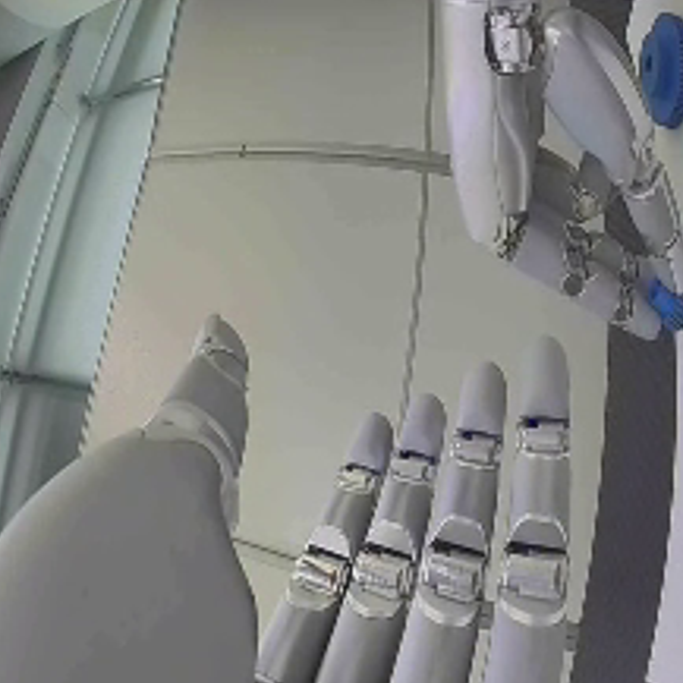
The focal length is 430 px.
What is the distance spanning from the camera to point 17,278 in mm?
1663

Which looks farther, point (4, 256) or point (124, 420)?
point (4, 256)

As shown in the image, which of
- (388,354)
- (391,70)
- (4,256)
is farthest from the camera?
(4,256)

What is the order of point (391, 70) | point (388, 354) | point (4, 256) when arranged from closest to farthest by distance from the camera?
point (388, 354)
point (391, 70)
point (4, 256)

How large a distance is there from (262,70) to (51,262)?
1.22m

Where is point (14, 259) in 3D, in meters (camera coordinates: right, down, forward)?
(-1.523, -0.403, 1.639)

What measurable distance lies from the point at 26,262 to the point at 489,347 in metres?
2.02

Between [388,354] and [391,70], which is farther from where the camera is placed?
[391,70]

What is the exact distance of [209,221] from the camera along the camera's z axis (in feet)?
4.28

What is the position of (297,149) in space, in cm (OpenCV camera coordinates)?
(-11.9, -48.7, 132.1)

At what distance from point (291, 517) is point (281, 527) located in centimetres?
3.2

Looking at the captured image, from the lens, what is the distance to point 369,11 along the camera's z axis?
141.8cm

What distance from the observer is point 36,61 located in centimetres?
164.0

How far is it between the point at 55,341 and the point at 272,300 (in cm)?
114.2

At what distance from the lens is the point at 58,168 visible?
6.020ft

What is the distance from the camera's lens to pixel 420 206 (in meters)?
1.22

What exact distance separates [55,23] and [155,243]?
114.4 centimetres

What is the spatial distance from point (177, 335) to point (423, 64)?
41.39 inches

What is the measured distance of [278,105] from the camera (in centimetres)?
137.1

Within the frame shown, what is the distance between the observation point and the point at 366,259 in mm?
1206

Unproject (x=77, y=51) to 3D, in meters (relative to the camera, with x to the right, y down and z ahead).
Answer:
(-1.299, -1.353, 1.869)

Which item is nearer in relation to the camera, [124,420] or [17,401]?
[124,420]

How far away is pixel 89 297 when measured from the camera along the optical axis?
5.331 ft
